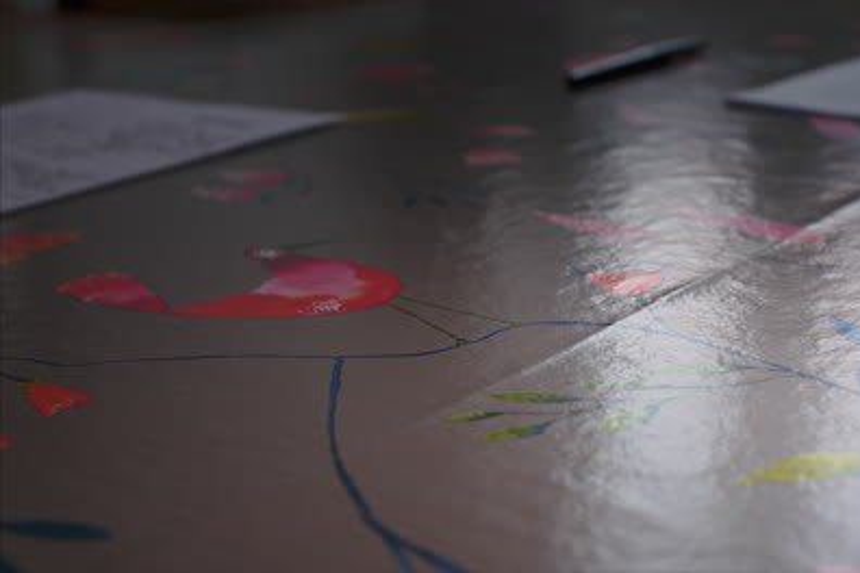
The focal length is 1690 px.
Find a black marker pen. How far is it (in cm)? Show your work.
Position in the image: (633, 59)
Edge pixels: (565, 77), (704, 40)
Size in the image = √((704 − 565)² + (77 − 40)²) = 144 px
Real size ≈ 11.5 cm
Distance from the camera = focal length × real size / size in the image = 1690 × 11.5 / 144 = 135.0 cm
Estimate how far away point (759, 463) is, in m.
0.693
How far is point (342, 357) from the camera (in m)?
0.772
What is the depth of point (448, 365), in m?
0.760
